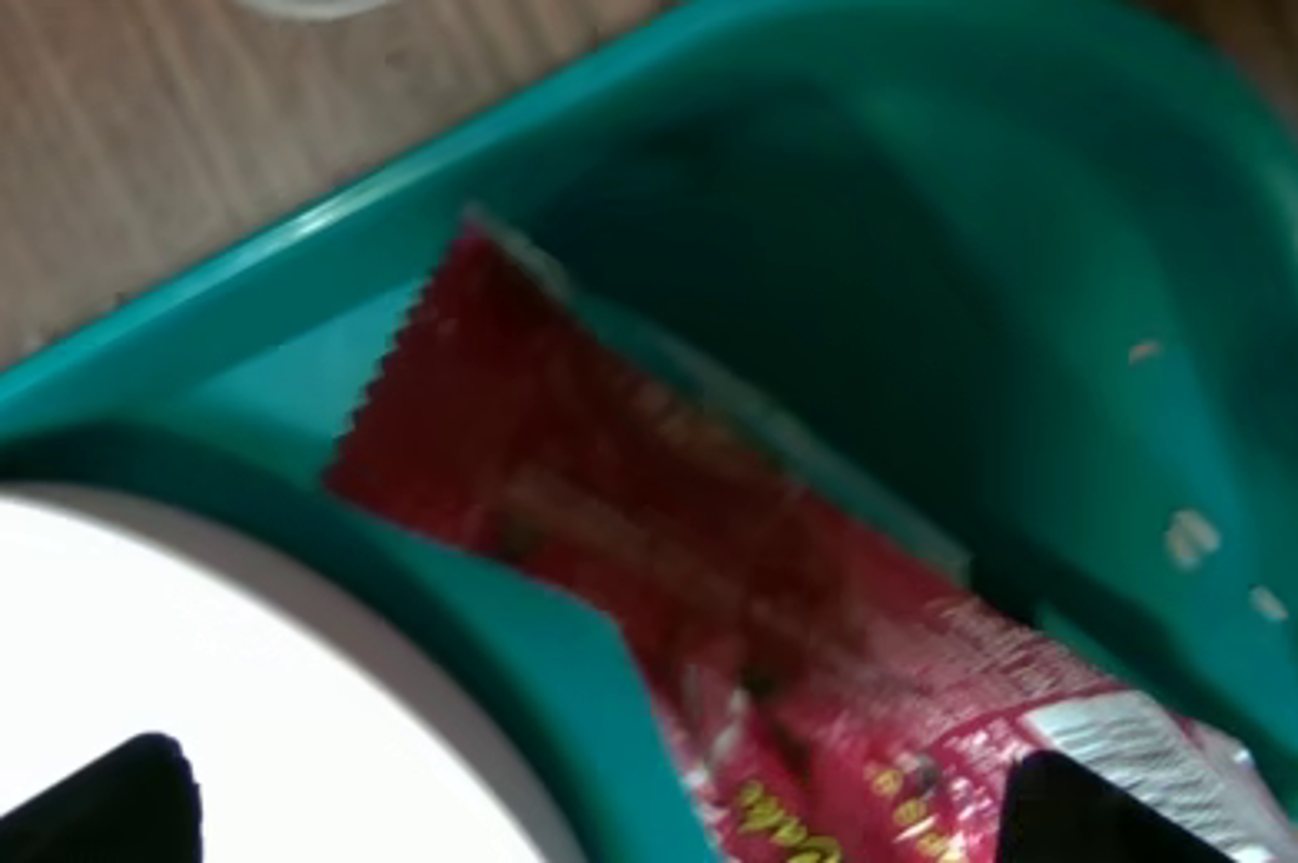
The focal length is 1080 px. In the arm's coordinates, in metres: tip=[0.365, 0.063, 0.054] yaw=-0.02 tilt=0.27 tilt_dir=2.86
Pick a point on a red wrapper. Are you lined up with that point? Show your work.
Red wrapper: pixel (858, 695)
Going straight down, the gripper lands at: (676, 588)
Error right in the image: about 0.022 m
Error up in the image: about -0.016 m
Image right, in the arm's axes = (cos(yaw), sin(yaw)) = (cos(-0.02), sin(-0.02)) = (1.000, -0.020)
Image up, in the arm's axes = (-sin(yaw), cos(yaw)) = (0.020, 1.000)
Move = error right * image right + error up * image up = 0.022 * (1.000, -0.020) + (-0.016) * (0.020, 1.000) = (0.022, -0.016) m
Goal = tip + move = (0.365, 0.063) + (0.022, -0.016) = (0.387, 0.047) m
Distance to move = sqrt(0.022^2 + (-0.016)^2) = 0.027 m
Lined up (within 0.02 m)? 0.027 >= 0.02, so no
